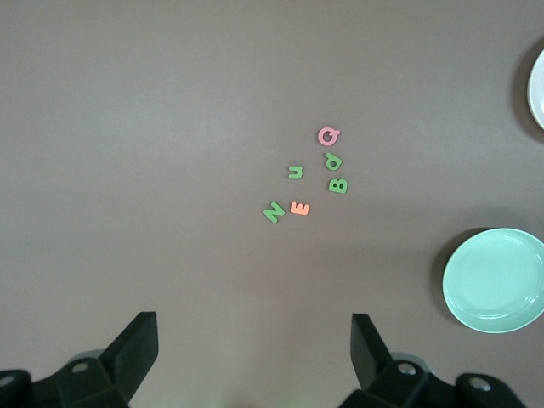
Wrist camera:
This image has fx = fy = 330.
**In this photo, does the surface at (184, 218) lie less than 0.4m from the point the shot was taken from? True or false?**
False.

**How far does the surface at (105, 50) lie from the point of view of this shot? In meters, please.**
Approx. 0.593m.

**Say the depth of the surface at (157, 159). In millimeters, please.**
Approx. 617mm.

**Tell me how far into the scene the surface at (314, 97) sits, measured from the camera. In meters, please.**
Approx. 0.586m.

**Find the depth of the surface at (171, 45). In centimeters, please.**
Approx. 58.6cm.

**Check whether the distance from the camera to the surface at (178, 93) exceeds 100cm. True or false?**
False.

